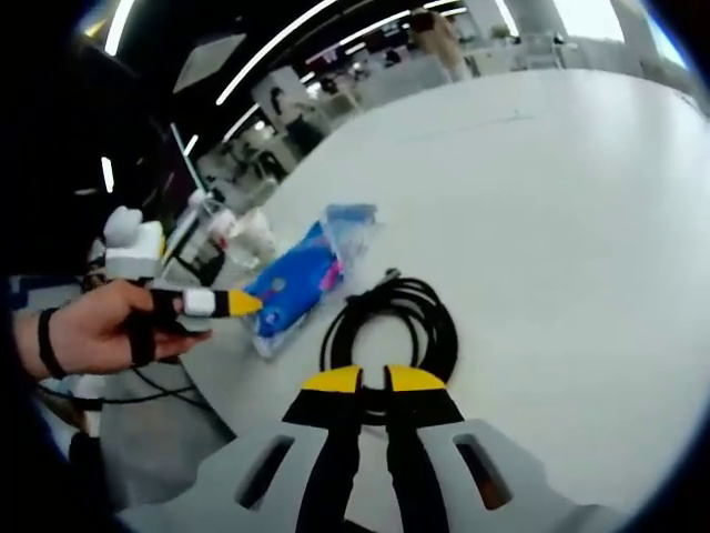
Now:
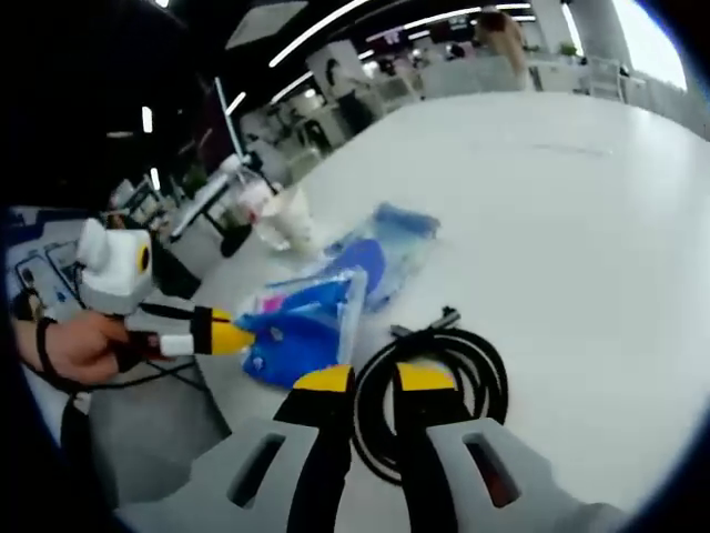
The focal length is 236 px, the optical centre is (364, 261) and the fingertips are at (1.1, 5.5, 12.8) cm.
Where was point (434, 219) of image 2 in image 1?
[371, 205]
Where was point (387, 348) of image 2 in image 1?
[343, 312]
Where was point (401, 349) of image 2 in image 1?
[354, 311]
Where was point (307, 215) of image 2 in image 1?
[268, 230]
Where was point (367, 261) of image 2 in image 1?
[321, 254]
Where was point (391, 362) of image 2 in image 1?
[348, 322]
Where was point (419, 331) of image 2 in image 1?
[367, 291]
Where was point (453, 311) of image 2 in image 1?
[394, 270]
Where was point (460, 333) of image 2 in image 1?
[404, 283]
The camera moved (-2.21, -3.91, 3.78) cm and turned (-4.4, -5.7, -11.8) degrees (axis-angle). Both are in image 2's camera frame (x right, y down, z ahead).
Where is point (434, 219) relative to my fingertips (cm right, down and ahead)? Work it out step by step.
Match in image 1: (371, 205)
Lens distortion: small
Without the rotation = (371, 205) rotated by (4.4, 5.7, 11.8) degrees = (409, 190)
Parallax in y = 190 - 219 = -29 px
Pixels from centre = 190 - 261 = -71 px
Depth = (focal length * move down - pixels from centre * move ahead) / parallax = (236 * (-3.91) - (-71) * 3.78) / (-29) = (-922.76 - (-268.38)) / (-29) = -654.38 / (-29) = 22.6 cm
Right of the camera: about 6.9 cm
Down from the camera: about -4.3 cm
Offset = (right, down, depth) - fingertips = (6.9, -4.3, 22.6) - (1.1, 5.5, 12.8) = (5.8, -9.8, 9.8) cm
If I closed now, would that point be between the fingertips? no
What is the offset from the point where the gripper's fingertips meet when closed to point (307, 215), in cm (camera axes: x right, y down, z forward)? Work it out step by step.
Match in image 1: (268, 230)
Lens distortion: too large to triangulate
Estimated depth: about 32.2 cm
Right of the camera: about -8.0 cm
Down from the camera: about -6.5 cm
Offset = (right, down, depth) - fingertips = (-8.0, -6.5, 32.2) - (1.1, 5.5, 12.8) = (-9.1, -12.0, 19.4) cm
If I closed now, would that point be between the fingertips? no
